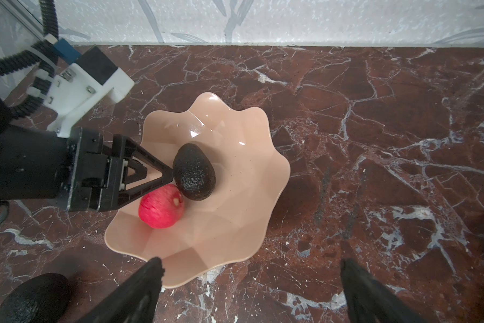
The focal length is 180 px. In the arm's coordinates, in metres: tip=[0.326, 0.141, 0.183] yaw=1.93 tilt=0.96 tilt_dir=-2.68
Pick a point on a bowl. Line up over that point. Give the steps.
Bowl: pixel (218, 233)
Where the gripper would land: (265, 264)
Offset right in the image ~ -0.059 m
Offset up in the image ~ 0.035 m
Image right, in the arm's axes = (cos(yaw), sin(yaw)) = (cos(1.93), sin(1.93)) = (-0.352, 0.936)
Image up, in the arm's axes = (-sin(yaw), cos(yaw)) = (-0.936, -0.352)
Move = offset right * image right + offset up * image up = -0.059 * (-0.352, 0.936) + 0.035 * (-0.936, -0.352) = (-0.012, -0.068) m
Goal = tip + move = (0.326, 0.141) + (-0.012, -0.068) = (0.314, 0.073) m
Distance to move = sqrt((-0.012)**2 + (-0.068)**2) = 0.069 m
Lined up before moving (within 0.02 m)? 0.069 >= 0.02, so no
